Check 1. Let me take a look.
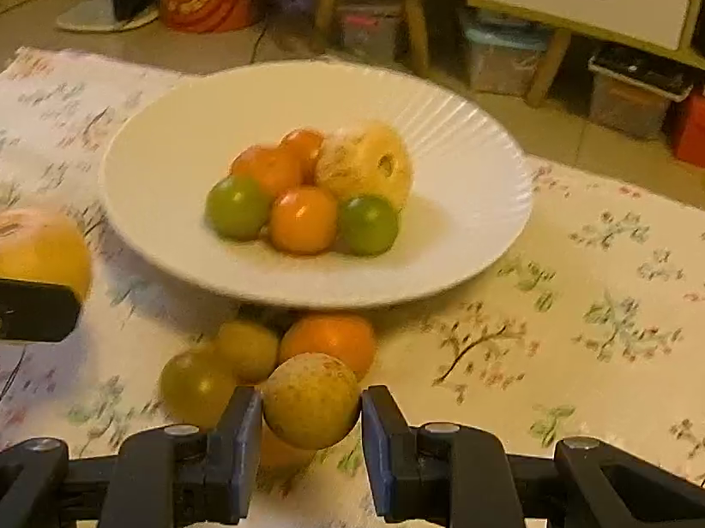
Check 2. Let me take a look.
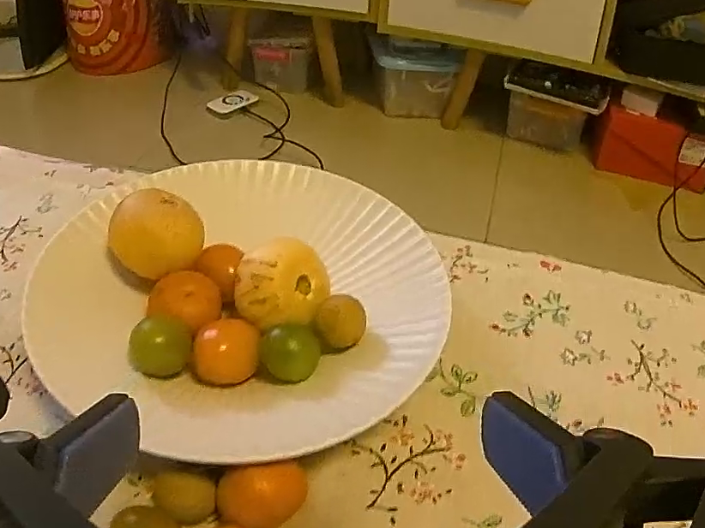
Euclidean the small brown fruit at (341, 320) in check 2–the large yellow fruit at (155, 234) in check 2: 10.4 centimetres
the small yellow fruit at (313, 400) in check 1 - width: 2.2 centimetres
